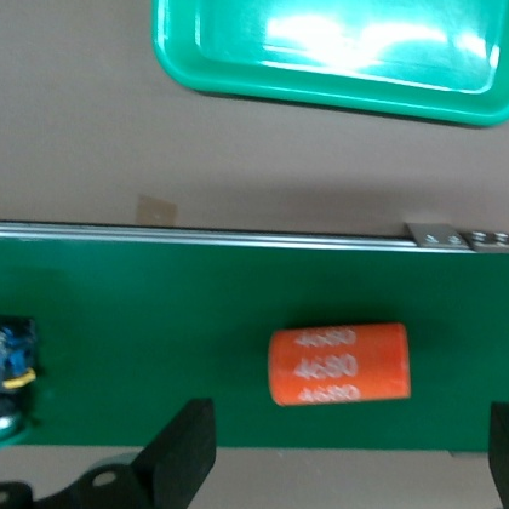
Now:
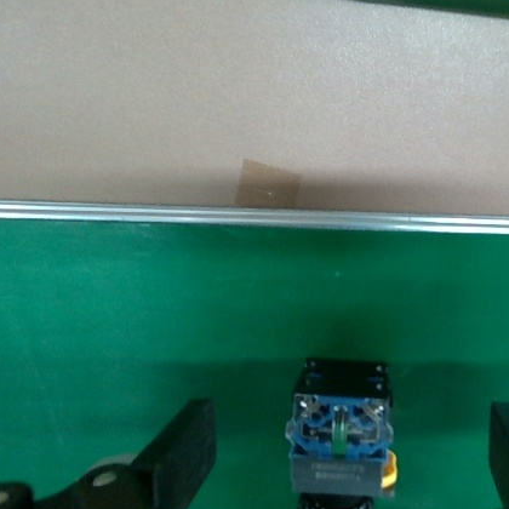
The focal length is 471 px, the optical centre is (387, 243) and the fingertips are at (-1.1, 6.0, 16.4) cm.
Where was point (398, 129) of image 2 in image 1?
[243, 176]
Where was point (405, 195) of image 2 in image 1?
[249, 218]
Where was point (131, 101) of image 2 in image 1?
[62, 156]
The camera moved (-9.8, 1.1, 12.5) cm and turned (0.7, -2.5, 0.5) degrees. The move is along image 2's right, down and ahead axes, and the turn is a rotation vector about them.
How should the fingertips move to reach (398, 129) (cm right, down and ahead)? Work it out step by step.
In image 1: (243, 176)
Lens distortion: small
Corrected for the turn = (243, 176) rotated by (-0.7, 2.5, -0.5) degrees = (265, 184)
Parallax in x = 265 − 398 = -133 px
Pixels from centre = 265 − 387 = -122 px
Depth = (focal length × move right − pixels from centre × move ahead) ÷ parallax = (471 × (-9.8) − (-122) × 12.5) ÷ (-133) = (-4615.8 − (-1525)) ÷ (-133) = -3090.8 ÷ (-133) = 23.2 cm
Right of the camera = (x − centre x) × depth ÷ focal length = (398 − 387) × 23.2 ÷ 471 = 0.5 cm
Down from the camera = (y − centre y) × depth ÷ focal length = (129 − 243) × 23.2 ÷ 471 = -5.6 cm
From the fingertips = (right, down, depth) − fingertips = (0.5, -5.6, 23.2) − (-1.1, 6.0, 16.4) = (1.6, -11.6, 6.8) cm
Would the fingertips close on that exact spot? no
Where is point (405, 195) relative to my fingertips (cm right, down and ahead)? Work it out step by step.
In image 1: (249, 218)
Lens distortion: small
Corrected for the turn = (249, 218) rotated by (-0.7, 2.5, -0.5) degrees = (271, 225)
Parallax in x = 271 − 405 = -134 px
Pixels from centre = 271 − 387 = -116 px
Depth = (focal length × move right − pixels from centre × move ahead) ÷ parallax = (471 × (-9.8) − (-116) × 12.5) ÷ (-134) = (-4615.8 − (-1450)) ÷ (-134) = -3165.8 ÷ (-134) = 23.6 cm
Right of the camera = (x − centre x) × depth ÷ focal length = (405 − 387) × 23.6 ÷ 471 = 0.9 cm
Down from the camera = (y − centre y) × depth ÷ focal length = (195 − 243) × 23.6 ÷ 471 = -2.4 cm
From the fingertips = (right, down, depth) − fingertips = (0.9, -2.4, 23.6) − (-1.1, 6.0, 16.4) = (2.0, -8.4, 7.2) cm
Would the fingertips close on that exact spot? no
